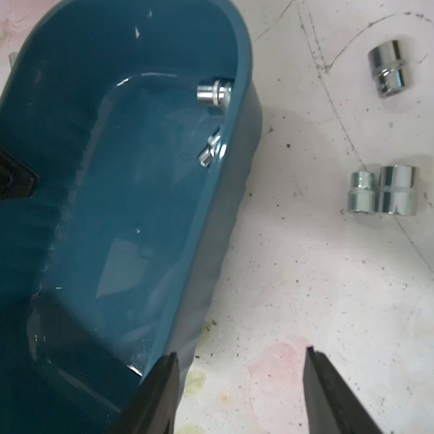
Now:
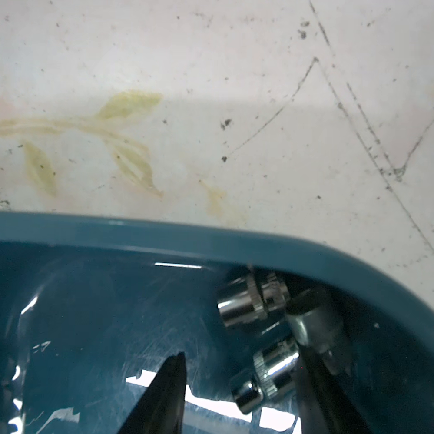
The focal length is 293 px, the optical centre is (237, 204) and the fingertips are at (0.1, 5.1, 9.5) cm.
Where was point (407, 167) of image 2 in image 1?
[333, 64]
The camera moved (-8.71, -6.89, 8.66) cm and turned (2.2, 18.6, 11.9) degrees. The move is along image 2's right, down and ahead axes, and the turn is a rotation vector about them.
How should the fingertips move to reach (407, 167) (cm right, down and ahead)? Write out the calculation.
Match in image 1: (333, 64)
Lens distortion: small
With the camera's turn undone = (333, 64) rotated by (-2.2, -18.6, -11.9) degrees = (207, 76)
Disparity in x = 207 - 407 = -200 px
Pixels from centre = 207 - 237 = -30 px
Depth = (focal length * move right - pixels from centre * move ahead) / disparity = (293 * (-8.71) - (-30) * 8.66) / (-200) = (-2552.03 - (-259.8)) / (-200) = -2292.23 / (-200) = 11.5 cm
Right of the camera = (x - centre x) * depth / focal length = (407 - 237) * 11.5 / 293 = 6.7 cm
Down from the camera = (y - centre y) * depth / focal length = (167 - 204) * 11.5 / 293 = -1.5 cm
Offset = (right, down, depth) - fingertips = (6.7, -1.5, 11.5) - (0.1, 5.1, 9.5) = (6.6, -6.6, 2.0) cm
Is that point where the fingertips would close? no
